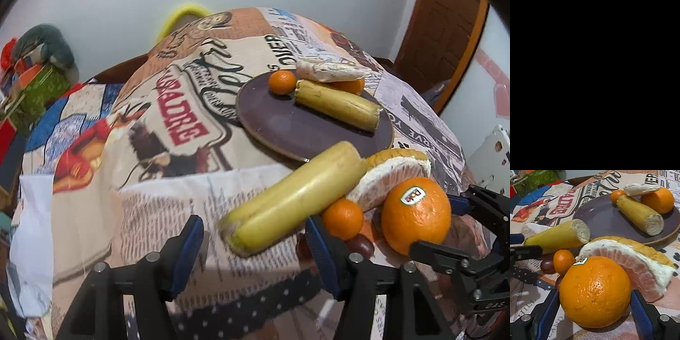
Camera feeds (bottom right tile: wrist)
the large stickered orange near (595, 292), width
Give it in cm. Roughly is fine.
6 cm

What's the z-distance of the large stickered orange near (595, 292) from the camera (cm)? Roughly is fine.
9 cm

